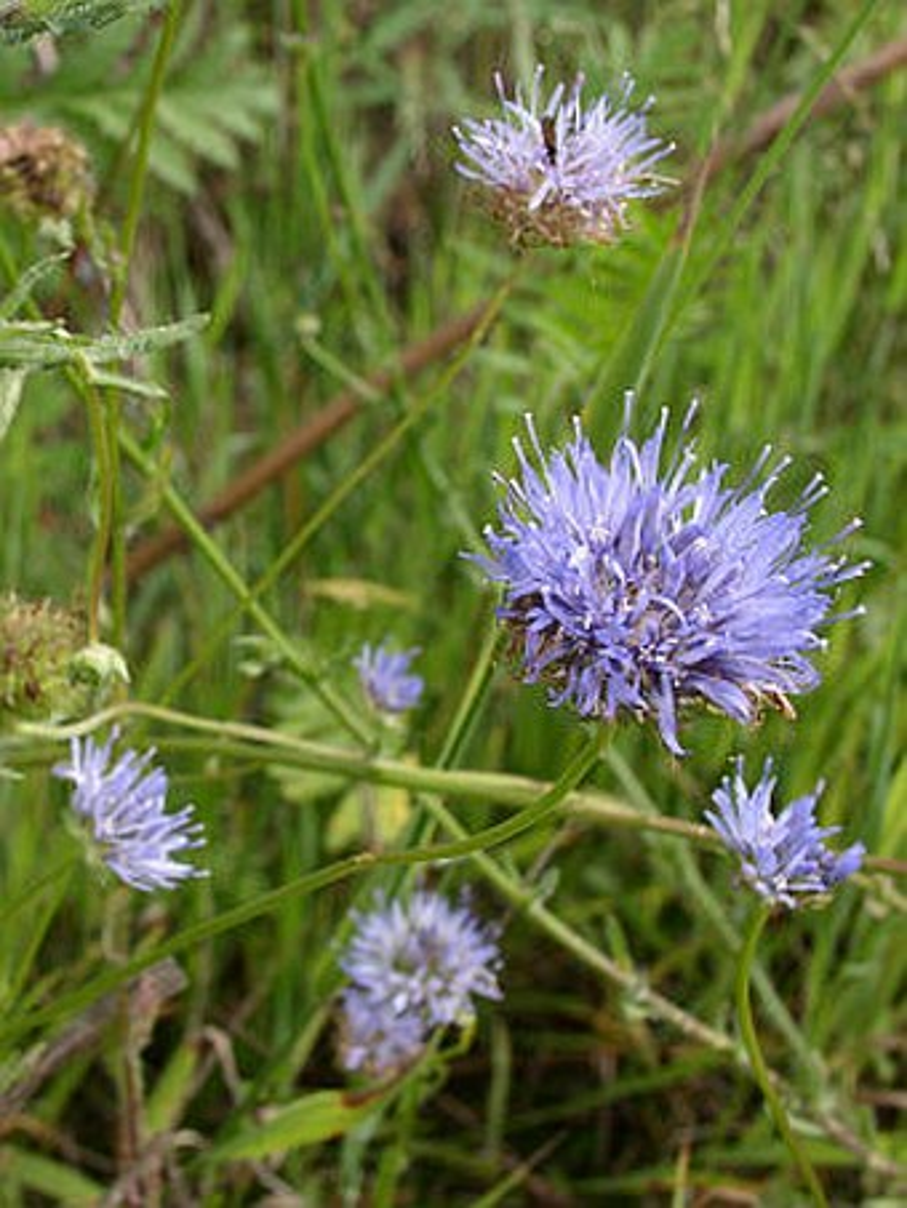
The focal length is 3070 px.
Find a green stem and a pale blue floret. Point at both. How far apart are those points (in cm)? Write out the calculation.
Green stem: pixel (342, 492), depth: about 27.4 cm
Pale blue floret: pixel (657, 582), depth: about 21.6 cm
Offset in the image plane: about 2.6 cm
Depth offset = 27.4 - 21.6 = 5.8 cm
Straight-line distance = sqrt(offset in the image plane^2 + depth offset^2) = sqrt(2.6^2 + 5.8^2) = 6.4 cm
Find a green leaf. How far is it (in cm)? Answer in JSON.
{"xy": [302, 1124], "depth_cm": 27.4}
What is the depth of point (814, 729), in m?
0.326
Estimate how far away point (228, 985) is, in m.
0.334
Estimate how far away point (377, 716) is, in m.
0.288
